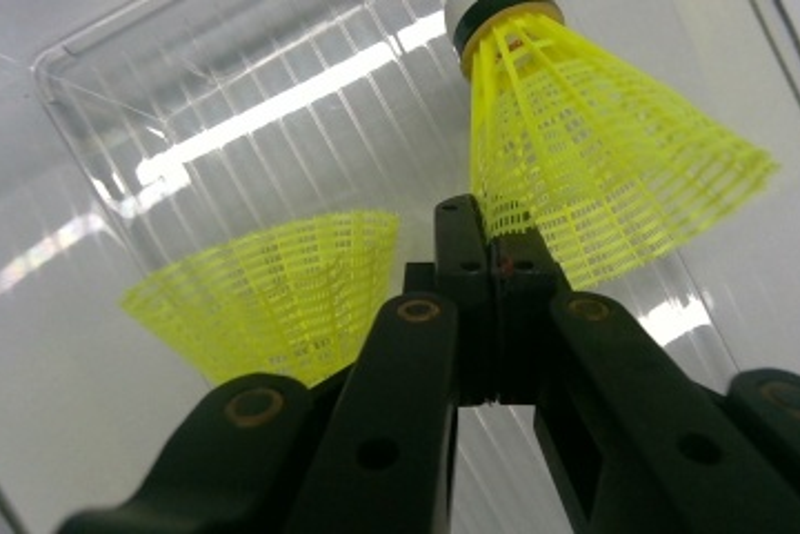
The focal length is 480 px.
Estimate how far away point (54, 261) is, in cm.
15.0
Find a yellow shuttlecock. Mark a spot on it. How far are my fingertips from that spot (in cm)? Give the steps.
Where the fingertips would meet: pixel (472, 246), depth ~ 10.8 cm
Yellow shuttlecock: pixel (605, 165), depth ~ 9.8 cm
Forward = object depth - fingertip depth = 9.8 - 10.8 = -1.0 cm
Right of the fingertips ~ 2.7 cm
Down from the fingertips ~ -1.6 cm
Straight-line distance = sqrt(forward**2 + right**2 + down**2) = sqrt((-1.0)**2 + 2.7**2 + (-1.6)**2) = 3.3 cm
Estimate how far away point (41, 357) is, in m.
0.152
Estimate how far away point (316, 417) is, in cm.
6.6
